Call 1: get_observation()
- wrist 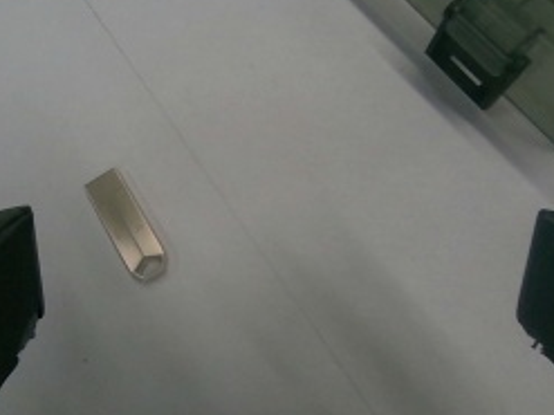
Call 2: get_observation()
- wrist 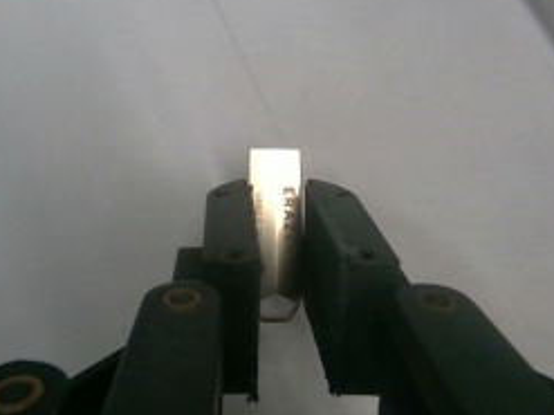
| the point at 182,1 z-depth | 13.5 cm |
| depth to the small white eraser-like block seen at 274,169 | 9.9 cm |
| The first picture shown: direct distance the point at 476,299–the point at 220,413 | 8.0 cm |
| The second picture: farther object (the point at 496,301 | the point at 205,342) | the point at 496,301 |
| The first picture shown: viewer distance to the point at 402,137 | 15.9 cm |
